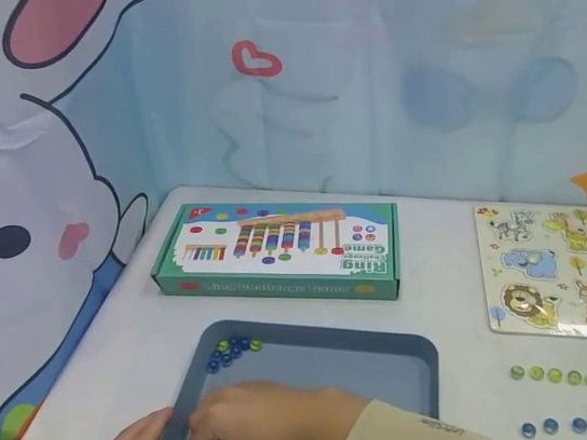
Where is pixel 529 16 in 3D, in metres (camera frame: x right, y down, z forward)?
(0.260, -0.248, 0.532)

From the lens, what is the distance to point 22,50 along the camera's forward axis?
18.94 inches

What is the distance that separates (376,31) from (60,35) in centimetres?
34.6

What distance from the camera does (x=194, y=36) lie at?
63.9 cm

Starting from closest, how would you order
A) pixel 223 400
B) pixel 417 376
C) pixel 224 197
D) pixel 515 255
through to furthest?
pixel 223 400, pixel 417 376, pixel 515 255, pixel 224 197

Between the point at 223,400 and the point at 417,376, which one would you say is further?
the point at 417,376

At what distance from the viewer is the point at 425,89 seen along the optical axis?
0.633 meters

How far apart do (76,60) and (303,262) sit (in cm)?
37.0

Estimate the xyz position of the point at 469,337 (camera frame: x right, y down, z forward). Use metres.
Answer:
(0.204, 0.151, 0.606)

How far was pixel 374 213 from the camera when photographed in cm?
71.3

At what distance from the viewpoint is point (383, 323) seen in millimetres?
627

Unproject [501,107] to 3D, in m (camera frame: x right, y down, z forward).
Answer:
(0.262, -0.156, 0.626)

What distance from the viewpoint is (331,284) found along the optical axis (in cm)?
65.9

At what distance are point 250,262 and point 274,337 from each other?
4.24 inches

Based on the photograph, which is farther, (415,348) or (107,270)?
(107,270)

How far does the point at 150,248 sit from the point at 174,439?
0.307 metres

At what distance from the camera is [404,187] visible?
30.71 inches

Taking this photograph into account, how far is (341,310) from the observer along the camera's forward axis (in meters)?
0.652

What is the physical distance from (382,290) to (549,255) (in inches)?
9.07

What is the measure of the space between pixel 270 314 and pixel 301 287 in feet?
0.172

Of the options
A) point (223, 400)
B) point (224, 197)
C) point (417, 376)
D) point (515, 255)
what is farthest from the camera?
point (224, 197)

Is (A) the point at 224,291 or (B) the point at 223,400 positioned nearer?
(B) the point at 223,400

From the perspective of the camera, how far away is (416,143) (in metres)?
0.706
